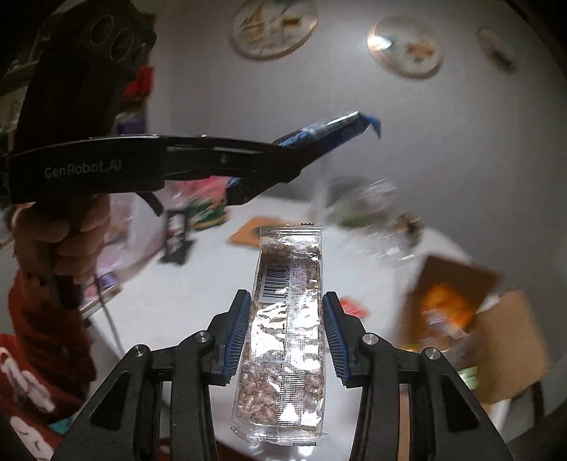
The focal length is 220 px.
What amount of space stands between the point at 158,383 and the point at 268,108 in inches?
50.97

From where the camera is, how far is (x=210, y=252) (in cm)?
54.3

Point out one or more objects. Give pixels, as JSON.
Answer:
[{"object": "open cardboard box", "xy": [496, 340]}, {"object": "clear cereal bar", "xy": [287, 319]}]

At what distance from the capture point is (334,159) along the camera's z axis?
3.612 ft

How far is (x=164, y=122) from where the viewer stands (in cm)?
132.3

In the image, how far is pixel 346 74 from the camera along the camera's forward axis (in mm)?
844

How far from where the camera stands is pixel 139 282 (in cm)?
40.5

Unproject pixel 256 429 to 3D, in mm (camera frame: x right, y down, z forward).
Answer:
(-13, 85, 72)

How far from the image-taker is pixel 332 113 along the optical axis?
0.98m

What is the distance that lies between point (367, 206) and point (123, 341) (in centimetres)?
65.1

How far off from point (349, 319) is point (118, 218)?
538 millimetres

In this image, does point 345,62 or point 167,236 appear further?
point 345,62

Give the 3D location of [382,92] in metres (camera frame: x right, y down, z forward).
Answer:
(0.505, -0.780, 0.844)

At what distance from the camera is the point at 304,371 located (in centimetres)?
9.2

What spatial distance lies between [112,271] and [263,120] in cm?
109.5

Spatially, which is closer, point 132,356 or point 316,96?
point 132,356

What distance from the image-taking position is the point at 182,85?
3.911 feet

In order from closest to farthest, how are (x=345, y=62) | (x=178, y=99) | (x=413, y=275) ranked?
(x=413, y=275) < (x=345, y=62) < (x=178, y=99)
